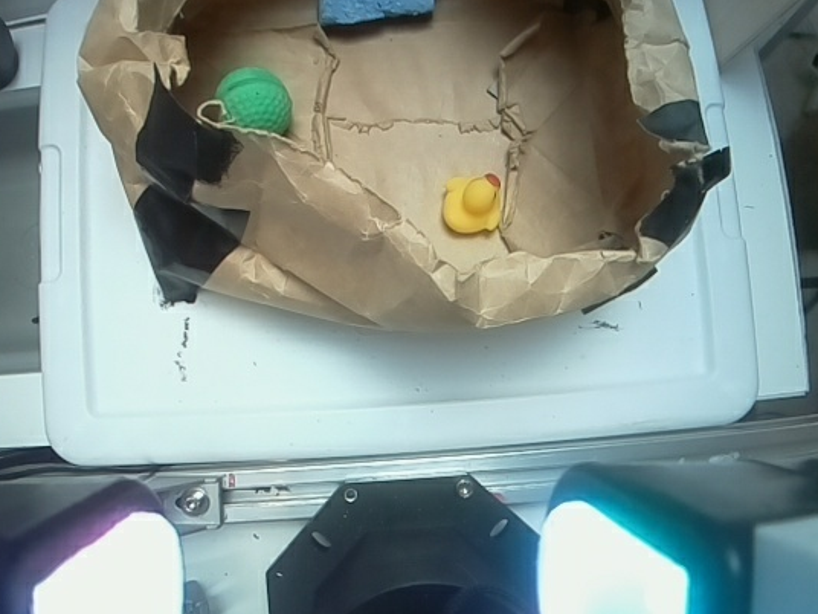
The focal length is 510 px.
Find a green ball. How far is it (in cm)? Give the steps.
Location: (254, 98)
Endpoints: (217, 91), (291, 106)
Apparent size = sqrt((291 - 217)**2 + (106 - 91)**2) = 76 px
Actual size ~ 3.9 cm
Distance from the camera = focal length * actual size / apparent size = 510 * 3.9 / 76 = 26.2 cm
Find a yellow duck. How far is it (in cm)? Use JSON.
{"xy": [472, 206], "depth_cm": 27.4}
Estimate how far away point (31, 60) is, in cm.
30.8
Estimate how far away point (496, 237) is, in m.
0.289
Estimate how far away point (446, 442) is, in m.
0.284
